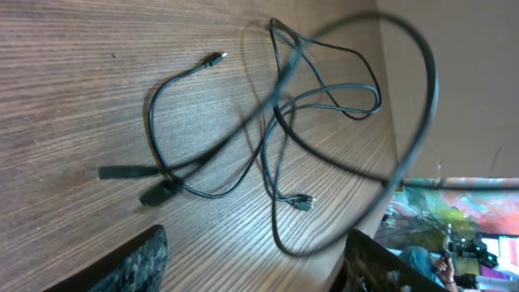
Sideways distance, fingertips to the small plug at (212, 60)? A rough figure will do. -> Around 4 centimetres to the left.
how much further does the gripper need to advance to be level with the small plug at (212, 60)
A rough figure will do. -> 18 centimetres or so.
What vertical offset, in the gripper frame, lies between the small plug at (212, 60) and the gripper's approach axis? A rough figure will do. -> That's 4 centimetres up, gripper frame.
